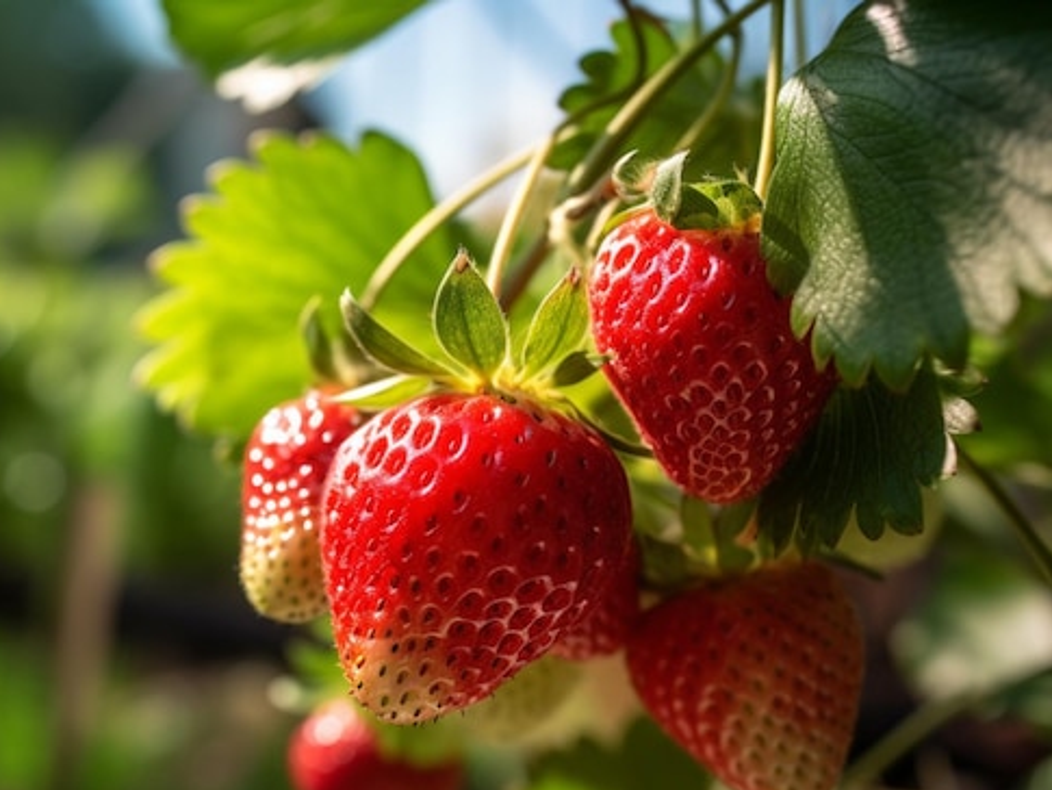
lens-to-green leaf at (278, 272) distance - 12 in.
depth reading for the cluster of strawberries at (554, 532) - 9 in.
